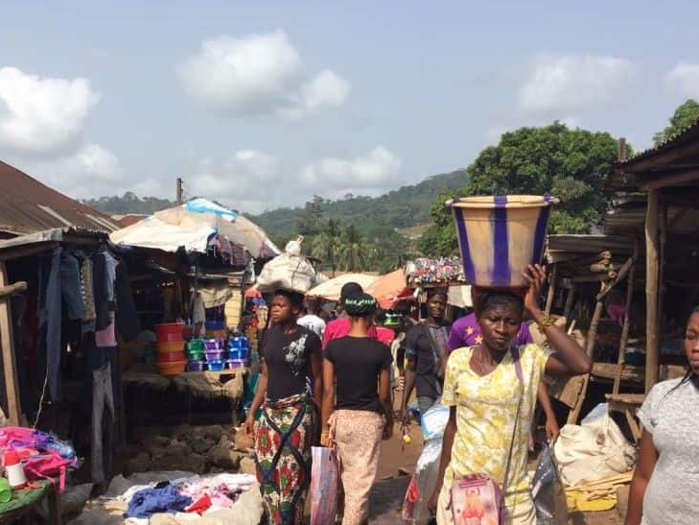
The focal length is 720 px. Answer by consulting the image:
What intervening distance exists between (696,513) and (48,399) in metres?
5.92

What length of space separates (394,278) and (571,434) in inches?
592

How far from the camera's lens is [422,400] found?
719 centimetres

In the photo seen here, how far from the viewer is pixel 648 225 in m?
6.52

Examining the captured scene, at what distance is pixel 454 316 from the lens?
17.5m

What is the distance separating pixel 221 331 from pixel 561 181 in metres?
28.7

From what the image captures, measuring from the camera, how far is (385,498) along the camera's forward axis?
7029 mm

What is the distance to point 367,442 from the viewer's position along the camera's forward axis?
5.04 m

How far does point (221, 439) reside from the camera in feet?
28.1

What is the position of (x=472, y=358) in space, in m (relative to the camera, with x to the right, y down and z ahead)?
(0.56, 0.44, 3.29)

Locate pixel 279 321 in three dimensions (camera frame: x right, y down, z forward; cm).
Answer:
(-53, 44, 538)

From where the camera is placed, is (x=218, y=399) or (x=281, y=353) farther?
(x=218, y=399)

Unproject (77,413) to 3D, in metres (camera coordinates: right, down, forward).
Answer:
(-2.87, 1.59, 7.36)

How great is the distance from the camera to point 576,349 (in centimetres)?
309

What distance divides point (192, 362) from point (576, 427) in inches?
190

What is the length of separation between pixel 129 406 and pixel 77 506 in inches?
155

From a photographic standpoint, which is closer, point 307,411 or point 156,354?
point 307,411

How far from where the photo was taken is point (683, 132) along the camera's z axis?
207 inches

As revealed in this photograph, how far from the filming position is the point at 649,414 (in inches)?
108

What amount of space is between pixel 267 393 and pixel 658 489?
334cm

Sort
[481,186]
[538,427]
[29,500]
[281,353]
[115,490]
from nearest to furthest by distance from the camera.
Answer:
[29,500]
[281,353]
[115,490]
[538,427]
[481,186]

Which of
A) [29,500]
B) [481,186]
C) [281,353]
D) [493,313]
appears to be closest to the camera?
[493,313]

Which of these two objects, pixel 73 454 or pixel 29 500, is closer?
pixel 29 500
